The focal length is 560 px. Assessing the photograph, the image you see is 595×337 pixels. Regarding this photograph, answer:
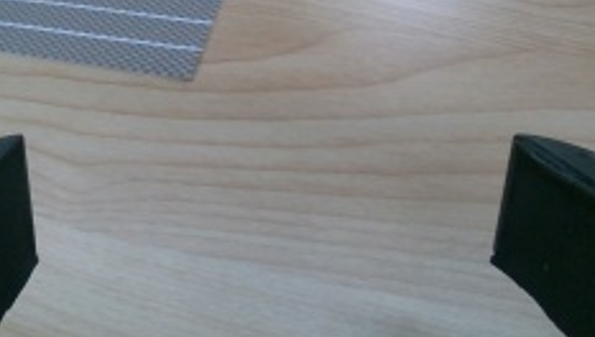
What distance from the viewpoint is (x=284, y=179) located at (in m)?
0.15

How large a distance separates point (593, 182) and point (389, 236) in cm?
6.7

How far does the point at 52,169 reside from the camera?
0.15 metres

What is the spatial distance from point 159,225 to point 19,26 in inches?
3.68

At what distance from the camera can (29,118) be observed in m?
0.16

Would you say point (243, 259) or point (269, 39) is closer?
point (243, 259)

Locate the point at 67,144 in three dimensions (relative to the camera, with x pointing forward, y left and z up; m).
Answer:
(0.153, 0.067, 0.007)

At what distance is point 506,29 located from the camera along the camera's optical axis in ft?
0.60

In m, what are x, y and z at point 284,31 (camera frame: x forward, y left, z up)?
(0.180, 0.005, 0.045)

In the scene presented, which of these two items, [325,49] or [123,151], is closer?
[123,151]

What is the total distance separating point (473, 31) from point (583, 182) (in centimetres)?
11.1

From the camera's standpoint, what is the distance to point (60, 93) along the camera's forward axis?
6.41 inches

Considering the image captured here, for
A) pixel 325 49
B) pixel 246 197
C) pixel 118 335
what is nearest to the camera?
pixel 118 335

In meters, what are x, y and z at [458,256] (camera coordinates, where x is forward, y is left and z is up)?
(0.143, -0.038, -0.021)

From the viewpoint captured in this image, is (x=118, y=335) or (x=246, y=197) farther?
(x=246, y=197)

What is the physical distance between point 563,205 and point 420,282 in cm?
5.9

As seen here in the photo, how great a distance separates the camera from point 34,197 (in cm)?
14.4

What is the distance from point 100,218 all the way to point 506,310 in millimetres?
101

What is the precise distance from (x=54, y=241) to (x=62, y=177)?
19 mm

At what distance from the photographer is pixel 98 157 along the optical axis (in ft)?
0.50

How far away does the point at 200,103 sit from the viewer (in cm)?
16.3

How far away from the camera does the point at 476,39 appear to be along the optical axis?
182mm

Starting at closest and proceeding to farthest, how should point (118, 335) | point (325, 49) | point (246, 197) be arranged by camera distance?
point (118, 335)
point (246, 197)
point (325, 49)
